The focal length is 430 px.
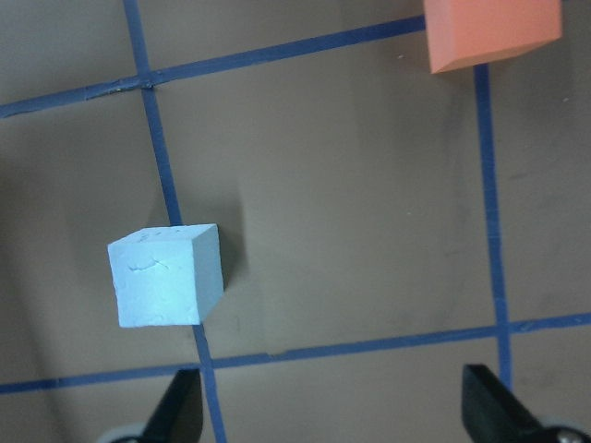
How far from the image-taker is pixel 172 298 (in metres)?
0.291

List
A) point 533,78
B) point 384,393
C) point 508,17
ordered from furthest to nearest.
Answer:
point 384,393, point 533,78, point 508,17

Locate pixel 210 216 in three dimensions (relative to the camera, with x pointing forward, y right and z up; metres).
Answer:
(0.340, -0.069, 0.004)

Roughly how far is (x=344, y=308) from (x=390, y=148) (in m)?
0.131

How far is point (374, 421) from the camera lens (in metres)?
0.362

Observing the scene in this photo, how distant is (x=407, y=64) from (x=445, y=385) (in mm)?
253

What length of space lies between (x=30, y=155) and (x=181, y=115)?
0.129m

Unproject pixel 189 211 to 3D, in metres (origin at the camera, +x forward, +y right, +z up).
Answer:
(0.341, -0.085, 0.008)

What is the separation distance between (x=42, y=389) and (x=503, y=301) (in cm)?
40.3

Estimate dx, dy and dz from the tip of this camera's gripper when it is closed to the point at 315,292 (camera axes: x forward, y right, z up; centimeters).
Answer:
(18.5, 0.3, 0.1)

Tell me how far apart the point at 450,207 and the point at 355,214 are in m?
0.070

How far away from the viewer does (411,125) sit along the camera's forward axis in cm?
31.3

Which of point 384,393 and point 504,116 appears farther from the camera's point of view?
point 384,393

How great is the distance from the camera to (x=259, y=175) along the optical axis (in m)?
0.330

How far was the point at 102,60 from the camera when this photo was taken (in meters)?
0.323

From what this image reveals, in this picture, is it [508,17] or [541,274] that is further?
[541,274]

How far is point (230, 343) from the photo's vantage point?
360mm

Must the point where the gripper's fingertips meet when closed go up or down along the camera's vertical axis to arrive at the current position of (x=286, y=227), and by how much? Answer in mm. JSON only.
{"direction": "up", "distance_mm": 53}

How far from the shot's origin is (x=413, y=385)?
0.353m

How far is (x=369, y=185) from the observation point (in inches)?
12.75

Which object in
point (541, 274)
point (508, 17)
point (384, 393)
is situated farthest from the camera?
point (384, 393)

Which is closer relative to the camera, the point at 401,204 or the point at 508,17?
the point at 508,17

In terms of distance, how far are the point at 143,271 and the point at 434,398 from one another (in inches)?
9.92

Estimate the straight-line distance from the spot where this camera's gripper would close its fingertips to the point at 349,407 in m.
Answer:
0.227

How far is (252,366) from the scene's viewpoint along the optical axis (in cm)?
36.3

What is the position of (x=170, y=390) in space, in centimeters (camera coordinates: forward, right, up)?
(12.9, -3.8, -5.1)

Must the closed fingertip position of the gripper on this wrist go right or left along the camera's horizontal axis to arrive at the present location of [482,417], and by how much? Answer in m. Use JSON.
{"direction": "right", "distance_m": 0.044}
